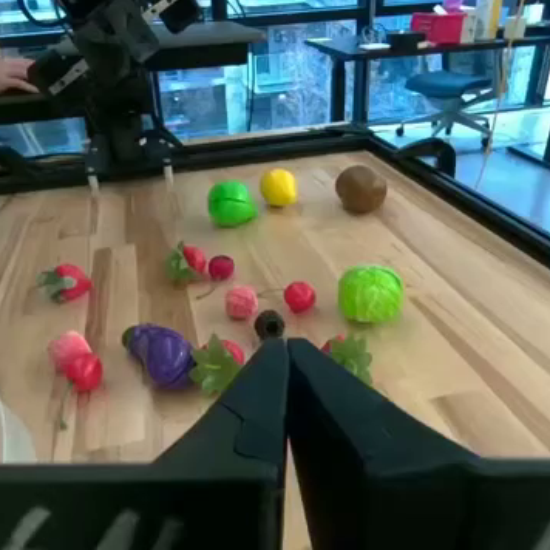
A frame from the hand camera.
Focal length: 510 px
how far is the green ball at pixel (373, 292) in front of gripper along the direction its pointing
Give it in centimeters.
24.9
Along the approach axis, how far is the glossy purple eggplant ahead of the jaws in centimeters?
20.9
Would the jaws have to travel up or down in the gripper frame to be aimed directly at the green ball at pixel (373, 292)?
down
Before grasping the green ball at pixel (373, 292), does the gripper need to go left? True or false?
False.
